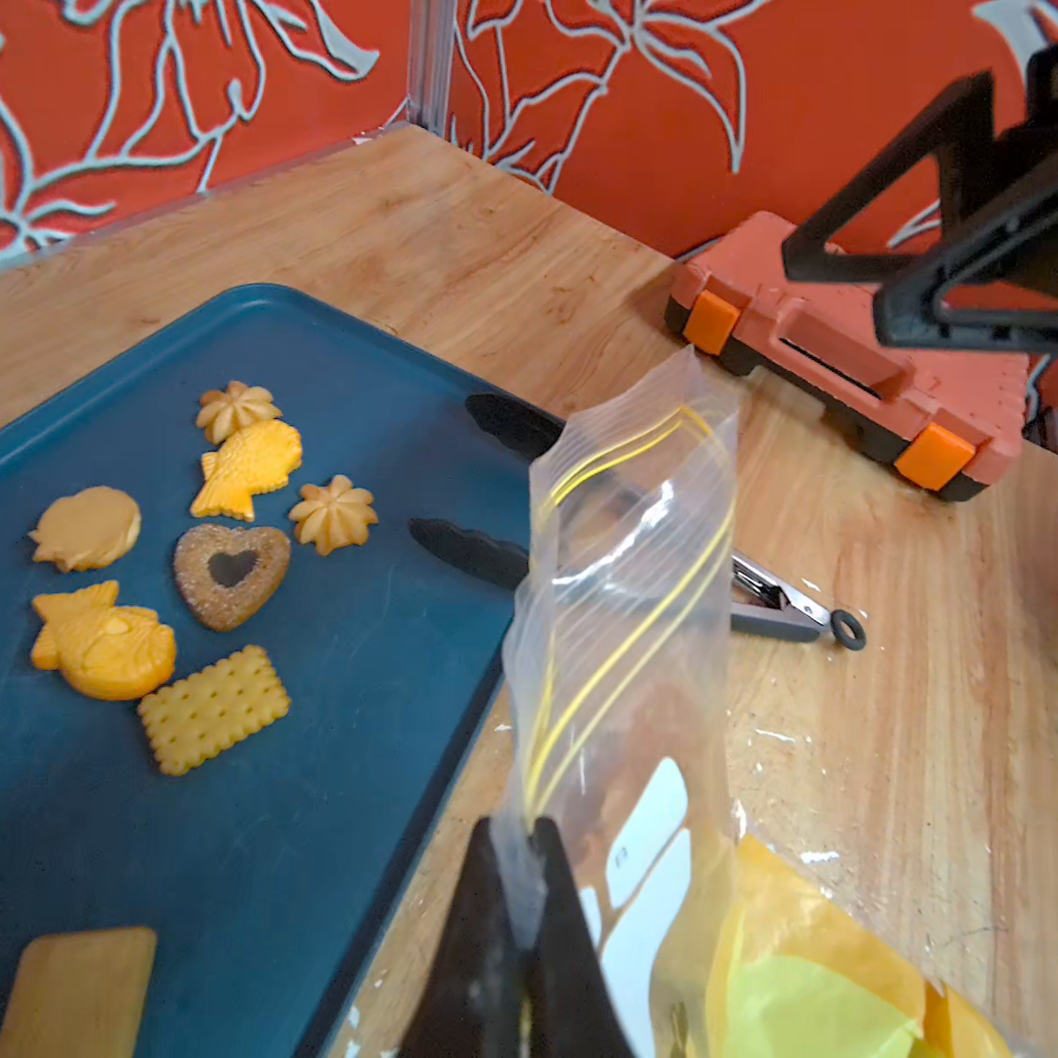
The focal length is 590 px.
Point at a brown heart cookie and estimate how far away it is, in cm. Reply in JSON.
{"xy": [228, 563], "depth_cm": 27.0}
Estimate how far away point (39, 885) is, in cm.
19.7
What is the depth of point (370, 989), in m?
0.202
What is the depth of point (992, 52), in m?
0.465
